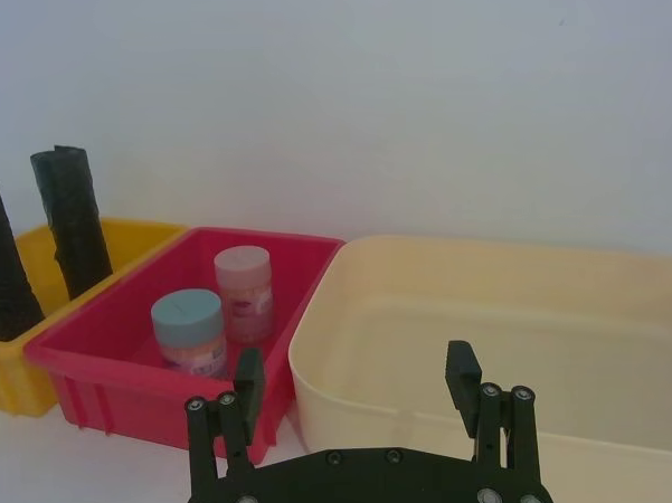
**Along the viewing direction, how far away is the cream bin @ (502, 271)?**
about 44.7 centimetres

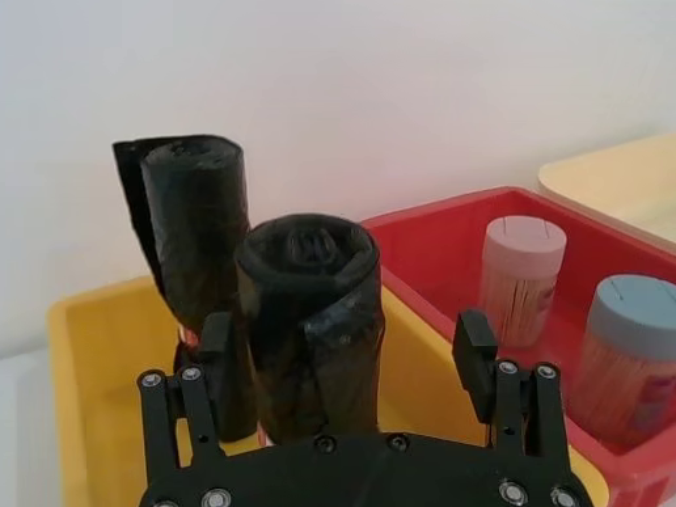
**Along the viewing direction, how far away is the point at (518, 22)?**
about 47.2 centimetres

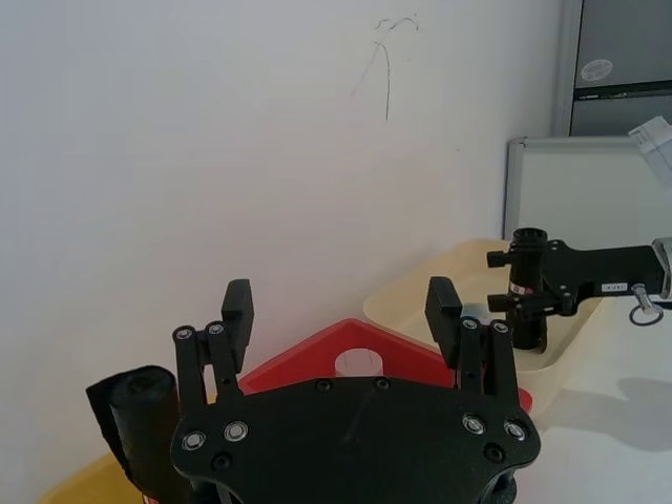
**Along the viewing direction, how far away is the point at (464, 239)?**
about 89.9 centimetres

